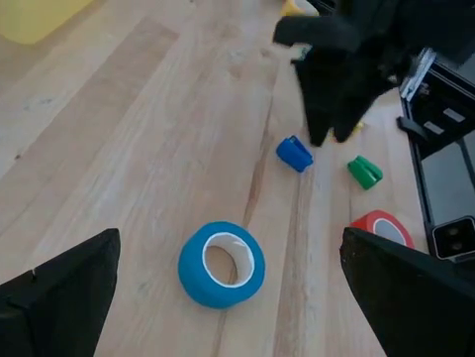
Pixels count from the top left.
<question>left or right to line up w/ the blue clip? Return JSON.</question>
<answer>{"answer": "right"}</answer>
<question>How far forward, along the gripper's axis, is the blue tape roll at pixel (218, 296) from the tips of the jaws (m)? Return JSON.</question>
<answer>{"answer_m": 0.083}</answer>
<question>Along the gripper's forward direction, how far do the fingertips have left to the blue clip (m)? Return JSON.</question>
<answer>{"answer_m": 0.237}</answer>
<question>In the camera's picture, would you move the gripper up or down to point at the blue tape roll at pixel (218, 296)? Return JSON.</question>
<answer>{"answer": "down"}</answer>
